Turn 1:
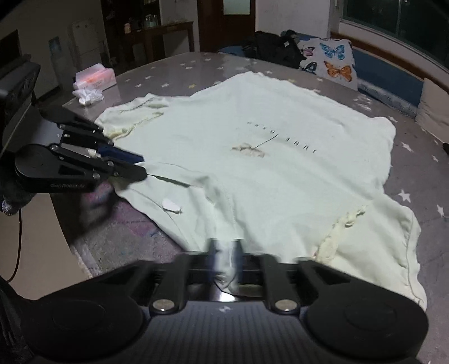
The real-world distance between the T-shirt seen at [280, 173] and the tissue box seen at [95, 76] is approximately 572 mm.
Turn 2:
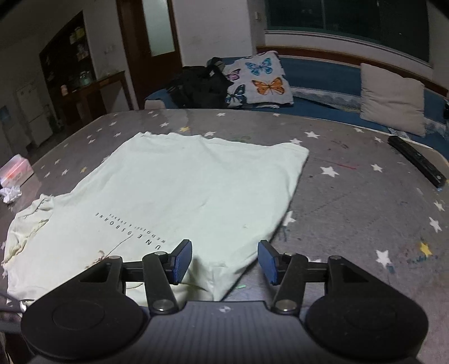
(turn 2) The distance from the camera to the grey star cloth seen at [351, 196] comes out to 240 mm.
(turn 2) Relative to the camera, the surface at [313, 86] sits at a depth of 1419 mm.
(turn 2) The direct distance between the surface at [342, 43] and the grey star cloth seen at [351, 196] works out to 2261 mm.
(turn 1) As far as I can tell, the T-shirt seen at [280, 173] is 225 mm from the camera.
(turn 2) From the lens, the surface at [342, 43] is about 1477 mm away.
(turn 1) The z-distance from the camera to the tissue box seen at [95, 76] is 440 mm.
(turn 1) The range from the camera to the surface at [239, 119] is 311 mm.
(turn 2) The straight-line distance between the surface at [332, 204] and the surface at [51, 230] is 411 mm.
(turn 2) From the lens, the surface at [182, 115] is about 530 mm away.
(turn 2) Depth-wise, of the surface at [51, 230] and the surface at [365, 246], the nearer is the surface at [365, 246].
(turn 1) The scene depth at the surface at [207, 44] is 2246 mm.
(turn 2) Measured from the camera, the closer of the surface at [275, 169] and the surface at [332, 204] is the surface at [332, 204].
